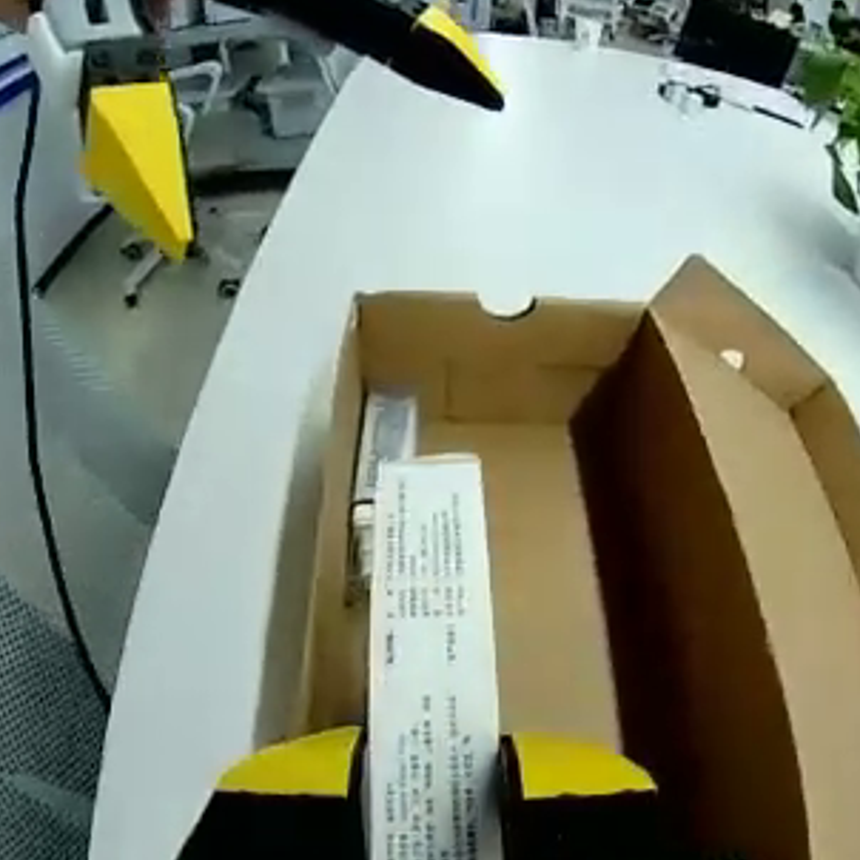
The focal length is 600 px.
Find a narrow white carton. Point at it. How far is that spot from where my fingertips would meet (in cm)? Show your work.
Where the fingertips would meet: at (486, 714), depth: about 12.8 cm
Narrow white carton: at (437, 810), depth: about 10.5 cm
Forward = object depth - fingertip depth = 10.5 - 12.8 = -2.3 cm
Right of the fingertips: about -1.1 cm
Down from the fingertips: about 1.2 cm
Distance = sqrt(forward^2 + right^2 + down^2) = sqrt((-2.3)^2 + (-1.1)^2 + 1.2^2) = 2.8 cm
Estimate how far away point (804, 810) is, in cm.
13.9
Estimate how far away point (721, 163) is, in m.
0.70
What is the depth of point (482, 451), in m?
0.34
